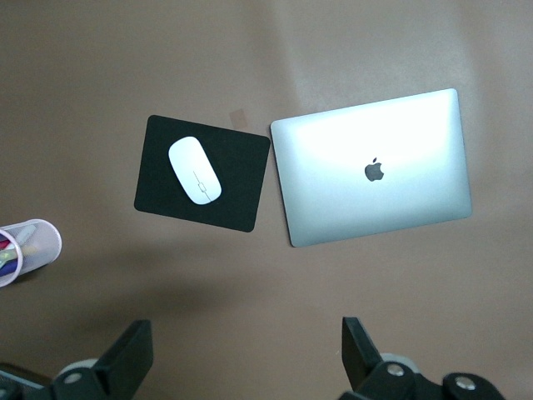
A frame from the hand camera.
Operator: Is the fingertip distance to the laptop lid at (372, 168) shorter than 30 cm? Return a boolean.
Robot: False
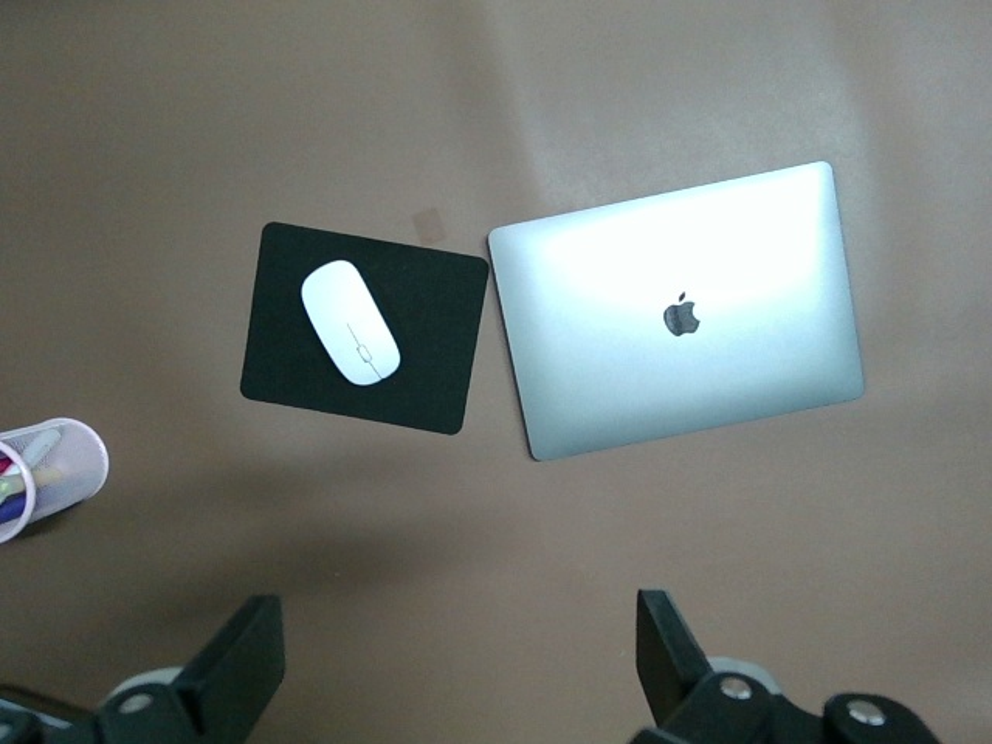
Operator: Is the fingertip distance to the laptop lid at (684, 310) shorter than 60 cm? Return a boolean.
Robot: True
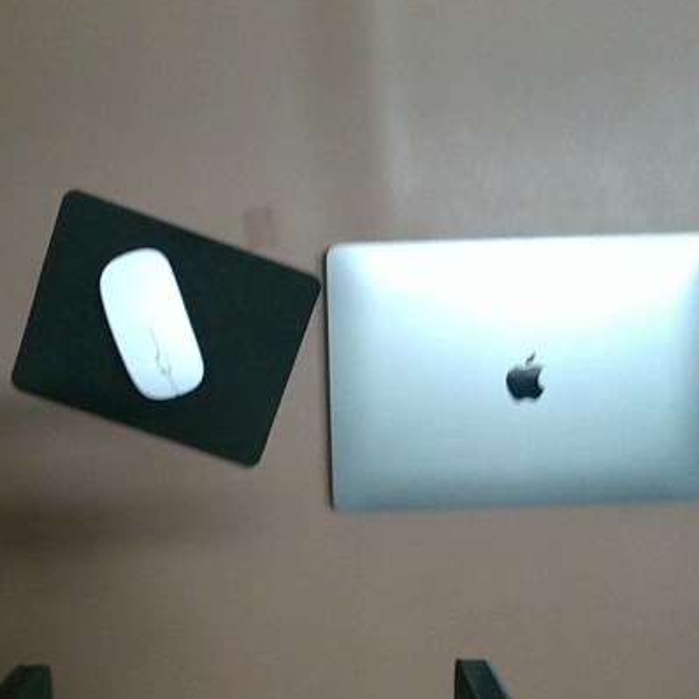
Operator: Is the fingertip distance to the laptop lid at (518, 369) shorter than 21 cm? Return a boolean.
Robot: False
